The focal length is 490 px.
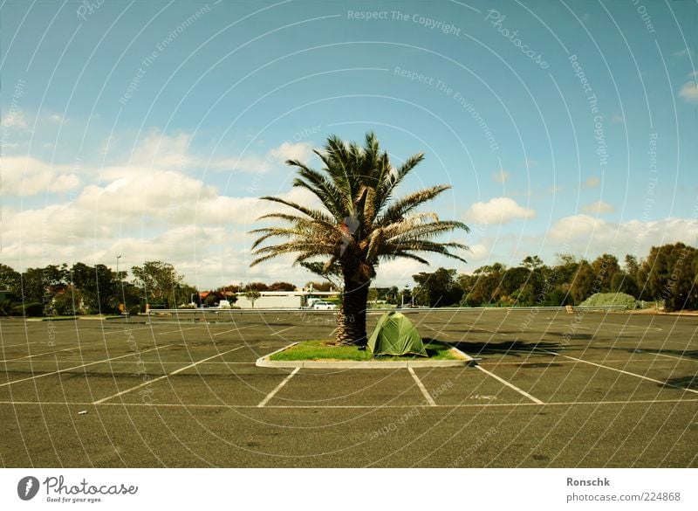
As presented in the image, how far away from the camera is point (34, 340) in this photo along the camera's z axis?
994 inches

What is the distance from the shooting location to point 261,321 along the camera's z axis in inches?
1655

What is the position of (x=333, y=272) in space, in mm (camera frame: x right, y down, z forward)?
(-653, 709, 20922)

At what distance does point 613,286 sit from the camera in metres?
72.1

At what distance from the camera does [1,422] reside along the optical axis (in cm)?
855

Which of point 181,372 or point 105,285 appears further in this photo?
point 105,285

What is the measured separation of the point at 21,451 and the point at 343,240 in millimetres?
12781

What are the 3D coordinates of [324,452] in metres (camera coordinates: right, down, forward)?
(-0.35, 2.77, 6.87)

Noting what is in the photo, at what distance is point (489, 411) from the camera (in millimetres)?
9219

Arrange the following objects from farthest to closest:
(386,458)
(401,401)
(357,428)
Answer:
(401,401)
(357,428)
(386,458)

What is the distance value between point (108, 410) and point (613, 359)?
15.5 m

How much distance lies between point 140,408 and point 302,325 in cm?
2688

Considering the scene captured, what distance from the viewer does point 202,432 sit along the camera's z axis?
309 inches

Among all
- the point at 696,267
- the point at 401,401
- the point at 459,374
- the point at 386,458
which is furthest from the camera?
the point at 696,267

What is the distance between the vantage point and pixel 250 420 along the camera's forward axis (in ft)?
28.7

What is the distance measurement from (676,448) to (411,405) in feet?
14.7

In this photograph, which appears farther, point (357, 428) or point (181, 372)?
point (181, 372)

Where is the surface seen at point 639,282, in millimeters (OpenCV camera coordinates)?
(36415, 3385, 61219)

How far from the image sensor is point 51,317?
163 ft

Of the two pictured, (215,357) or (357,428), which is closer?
(357,428)

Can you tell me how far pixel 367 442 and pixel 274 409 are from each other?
2911 millimetres

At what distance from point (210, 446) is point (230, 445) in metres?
0.29

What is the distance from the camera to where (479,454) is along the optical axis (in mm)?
6707
